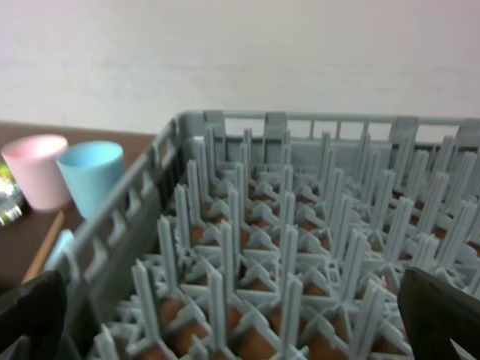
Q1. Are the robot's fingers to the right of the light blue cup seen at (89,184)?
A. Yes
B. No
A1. A. Yes

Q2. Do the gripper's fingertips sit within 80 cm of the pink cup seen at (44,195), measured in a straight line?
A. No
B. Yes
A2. B. Yes

